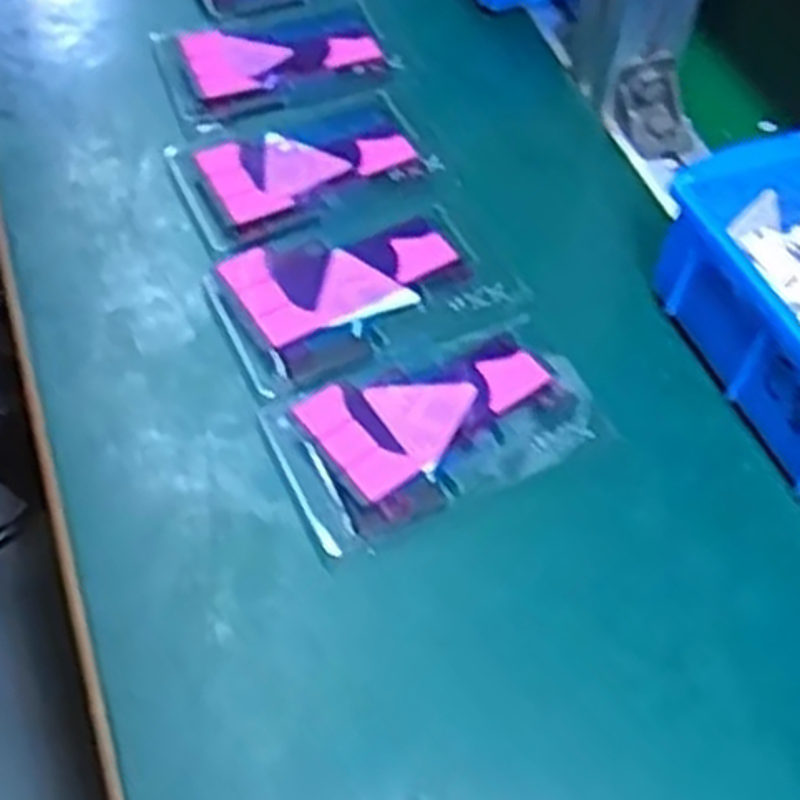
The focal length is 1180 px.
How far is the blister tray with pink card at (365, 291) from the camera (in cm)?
51.8
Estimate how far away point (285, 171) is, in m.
0.563
